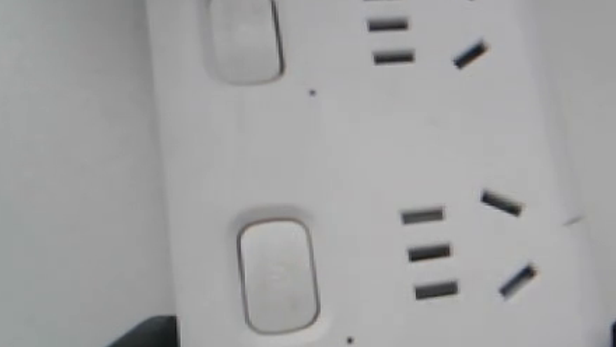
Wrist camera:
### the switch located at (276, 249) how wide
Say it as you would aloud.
one centimetre

